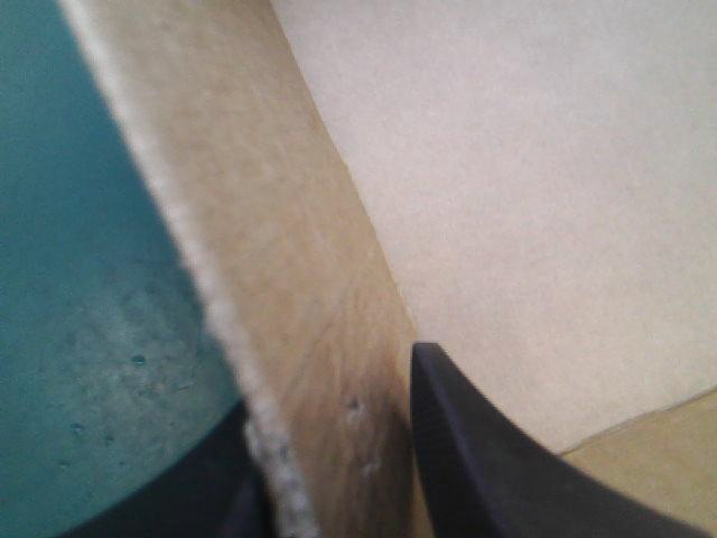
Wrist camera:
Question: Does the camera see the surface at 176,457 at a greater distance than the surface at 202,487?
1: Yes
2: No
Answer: 1

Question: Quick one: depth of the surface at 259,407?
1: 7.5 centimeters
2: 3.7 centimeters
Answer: 1

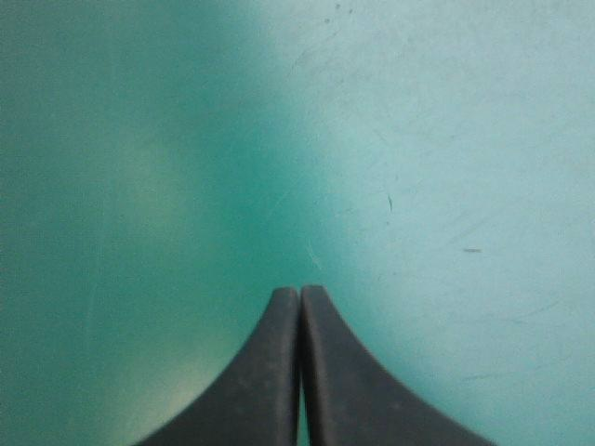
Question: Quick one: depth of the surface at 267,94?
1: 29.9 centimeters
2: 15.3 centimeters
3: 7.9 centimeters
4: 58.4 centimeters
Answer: 1

